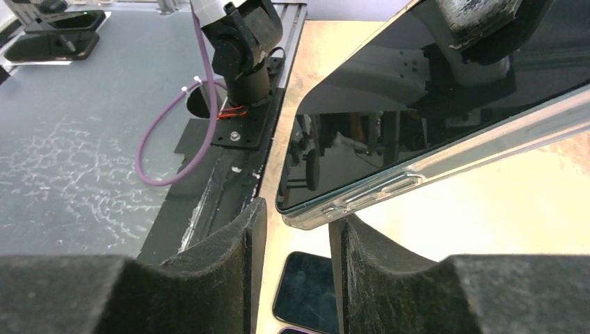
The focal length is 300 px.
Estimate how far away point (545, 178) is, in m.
0.36
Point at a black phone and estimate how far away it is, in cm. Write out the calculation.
Position in the image: (70, 21)
Edge pixels: (34, 23), (103, 20)
Span in the image = √((103 - 34)² + (23 - 20)²) = 69 px
Real span ≈ 14.7 cm
Distance from the camera = focal length × real span / span in the image = 300 × 14.7 / 69 = 63.9 cm
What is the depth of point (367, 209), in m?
0.35
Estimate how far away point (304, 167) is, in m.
0.13
